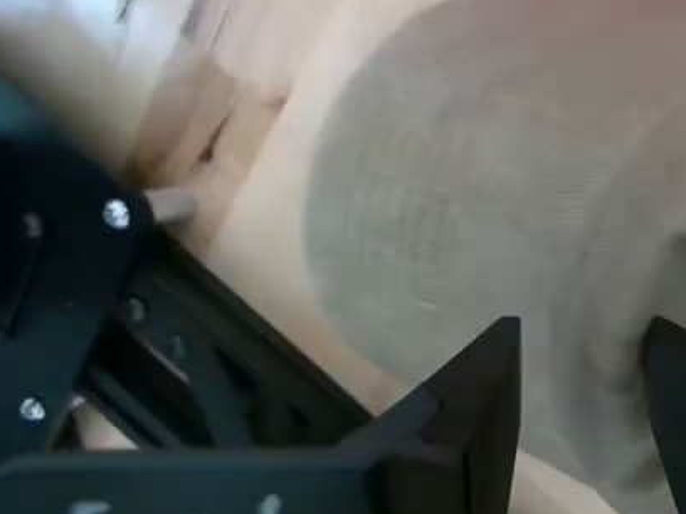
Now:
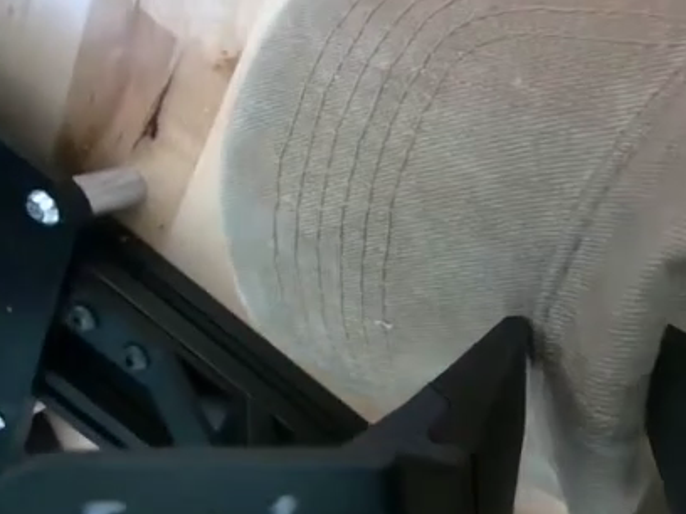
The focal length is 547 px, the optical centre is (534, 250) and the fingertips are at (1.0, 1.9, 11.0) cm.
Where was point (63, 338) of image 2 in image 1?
[112, 335]
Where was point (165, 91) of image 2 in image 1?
[223, 124]
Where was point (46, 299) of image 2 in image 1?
[104, 295]
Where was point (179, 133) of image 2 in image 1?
[230, 159]
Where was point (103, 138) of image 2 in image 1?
[165, 162]
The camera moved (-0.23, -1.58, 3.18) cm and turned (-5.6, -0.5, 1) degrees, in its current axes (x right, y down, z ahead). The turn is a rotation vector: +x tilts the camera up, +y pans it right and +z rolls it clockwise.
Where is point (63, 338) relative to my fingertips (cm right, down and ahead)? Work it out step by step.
Match in image 1: (112, 335)
Lens distortion: small
Without the rotation = (112, 335) rotated by (5.6, 0.5, -1) degrees = (125, 288)
Parallax in x = 125 - 63 = 62 px
Pixels from centre = 125 - 534 = -409 px
Depth = (focal length * move right - pixels from centre * move ahead) / parallax = (547 * (-0.23) - (-409) * 3.18) / 62 = (-125.81 - (-1300.62)) / 62 = 1174.81 / 62 = 18.9 cm
Right of the camera: about -16.5 cm
Down from the camera: about 3.1 cm
From the fingertips = (right, down, depth) - fingertips = (-16.5, 3.1, 18.9) - (1.0, 1.9, 11.0) = (-17.5, 1.2, 7.9) cm
Between the fingers? no
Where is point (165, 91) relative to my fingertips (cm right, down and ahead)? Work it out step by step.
Match in image 1: (223, 124)
Lens distortion: small
Without the rotation = (223, 124) rotated by (5.6, 0.5, -1) degrees = (218, 73)
Parallax in x = 218 - 165 = 53 px
Pixels from centre = 218 - 534 = -316 px
Depth = (focal length * move right - pixels from centre * move ahead) / parallax = (547 * (-0.23) - (-316) * 3.18) / 53 = (-125.81 - (-1004.88)) / 53 = 879.07 / 53 = 16.6 cm
Right of the camera: about -11.4 cm
Down from the camera: about -4.9 cm
From the fingertips = (right, down, depth) - fingertips = (-11.4, -4.9, 16.6) - (1.0, 1.9, 11.0) = (-12.4, -6.8, 5.6) cm
Between the fingers? no
